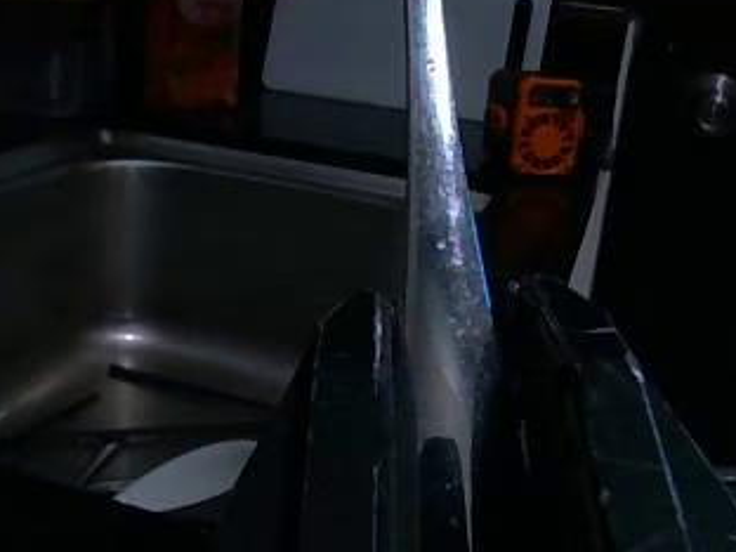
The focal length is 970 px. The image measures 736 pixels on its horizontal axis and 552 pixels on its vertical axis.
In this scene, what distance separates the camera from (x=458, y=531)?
0.082 m

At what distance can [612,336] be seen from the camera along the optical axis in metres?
0.088

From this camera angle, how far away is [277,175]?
0.872m

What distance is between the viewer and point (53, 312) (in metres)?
0.819

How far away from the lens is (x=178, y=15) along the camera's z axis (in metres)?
0.899

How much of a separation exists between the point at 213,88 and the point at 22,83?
185 millimetres

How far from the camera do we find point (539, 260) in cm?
69.7

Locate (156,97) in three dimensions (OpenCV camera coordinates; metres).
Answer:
(-0.208, -0.176, 0.928)

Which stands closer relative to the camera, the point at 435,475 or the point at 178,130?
the point at 435,475

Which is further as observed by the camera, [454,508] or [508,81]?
[508,81]

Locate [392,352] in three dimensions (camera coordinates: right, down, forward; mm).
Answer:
(2, 7, 91)

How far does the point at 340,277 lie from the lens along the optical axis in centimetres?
85.7

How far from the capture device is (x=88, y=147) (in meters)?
0.863

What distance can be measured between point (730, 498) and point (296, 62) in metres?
1.053

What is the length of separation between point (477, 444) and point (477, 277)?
0.81 inches

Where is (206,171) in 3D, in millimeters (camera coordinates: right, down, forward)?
(-149, -97, 875)

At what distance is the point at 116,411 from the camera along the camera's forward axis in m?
0.823

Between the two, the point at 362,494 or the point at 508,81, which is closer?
the point at 362,494

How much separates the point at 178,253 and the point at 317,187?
0.468 ft

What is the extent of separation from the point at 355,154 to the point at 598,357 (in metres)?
0.810

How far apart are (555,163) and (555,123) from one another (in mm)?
39
